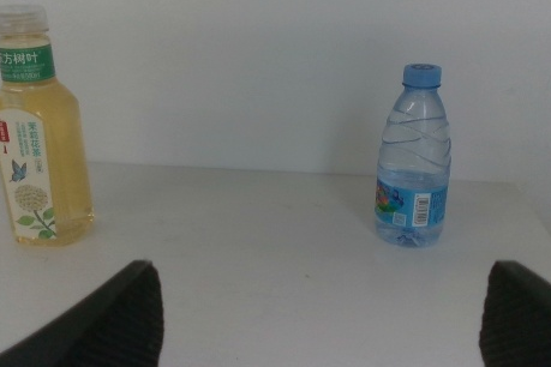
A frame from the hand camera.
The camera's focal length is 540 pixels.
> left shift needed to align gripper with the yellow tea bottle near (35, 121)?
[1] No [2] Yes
[2] Yes
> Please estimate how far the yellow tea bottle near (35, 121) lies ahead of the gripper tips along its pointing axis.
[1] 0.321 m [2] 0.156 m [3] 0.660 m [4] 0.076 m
[1] 0.321 m
